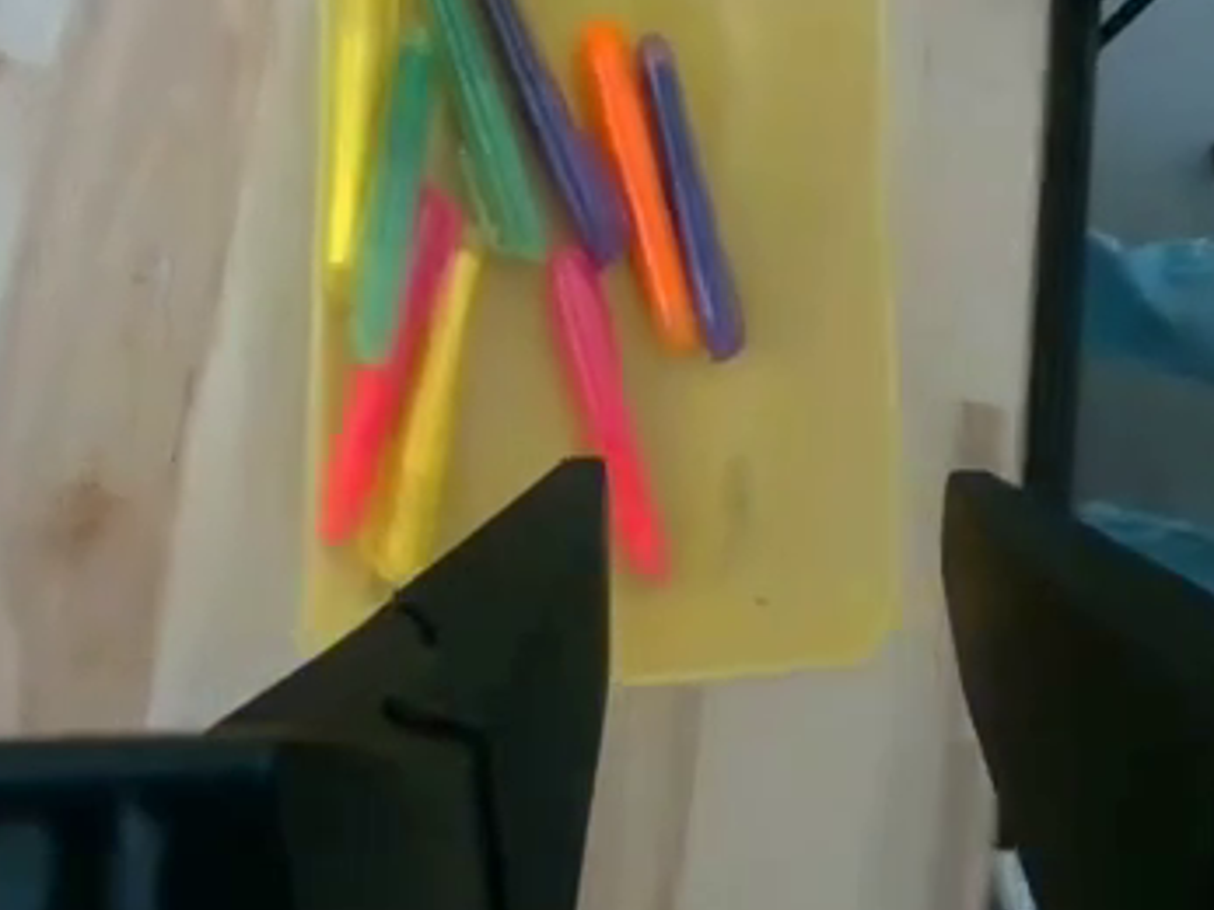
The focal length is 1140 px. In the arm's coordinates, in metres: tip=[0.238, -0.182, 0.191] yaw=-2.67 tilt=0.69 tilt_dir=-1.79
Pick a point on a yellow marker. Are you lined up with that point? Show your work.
Yellow marker: at (404, 537)
Where the gripper would land if lowered straight down: (386, 511)
Error right in the picture ~ 0.004 m
Error up in the picture ~ -0.005 m
Picture right, in the arm's axes = (cos(yaw), sin(yaw)) = (cos(-2.67), sin(-2.67)) = (-0.891, -0.454)
Picture up, in the arm's axes = (-sin(yaw), cos(yaw)) = (0.454, -0.891)
Move = error right * picture right + error up * picture up = 0.004 * (-0.891, -0.454) + (-0.005) * (0.454, -0.891) = (-0.006, 0.003) m
New position = tip + move = (0.238, -0.182) + (-0.006, 0.003) = (0.232, -0.179) m
Distance to move = sqrt((-0.006)**2 + 0.003**2) = 0.007 m
Lined up (within 0.02 m)? 0.007 < 0.02, so yes
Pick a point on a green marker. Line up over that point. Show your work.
Green marker: at (505, 197)
Where the gripper would land if lowered straight down: (386, 511)
Error right in the picture ~ 0.025 m
Error up in the picture ~ 0.078 m
Picture right, in the arm's axes = (cos(yaw), sin(yaw)) = (cos(-2.67), sin(-2.67)) = (-0.891, -0.454)
Picture up, in the arm's axes = (-sin(yaw), cos(yaw)) = (0.454, -0.891)
Move = error right * picture right + error up * picture up = 0.025 * (-0.891, -0.454) + 0.078 * (0.454, -0.891) = (0.013, -0.081) m
New position = tip + move = (0.238, -0.182) + (0.013, -0.081) = (0.251, -0.263) m
Distance to move = sqrt(0.013**2 + (-0.081)**2) = 0.082 m
Lined up to begin with (within 0.02 m)? 0.082 >= 0.02, so no
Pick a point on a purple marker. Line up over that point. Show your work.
Purple marker: at (659, 64)
Where the gripper would land if lowered straight down: (386, 511)
Error right in the picture ~ 0.066 m
Error up in the picture ~ 0.118 m
Picture right, in the arm's axes = (cos(yaw), sin(yaw)) = (cos(-2.67), sin(-2.67)) = (-0.891, -0.454)
Picture up, in the arm's axes = (-sin(yaw), cos(yaw)) = (0.454, -0.891)
Move = error right * picture right + error up * picture up = 0.066 * (-0.891, -0.454) + 0.118 * (0.454, -0.891) = (-0.005, -0.135) m
New position = tip + move = (0.238, -0.182) + (-0.005, -0.135) = (0.233, -0.317) m
Distance to move = sqrt((-0.005)**2 + (-0.135)**2) = 0.135 m
Lined up to begin with (within 0.02 m)? 0.135 >= 0.02, so no
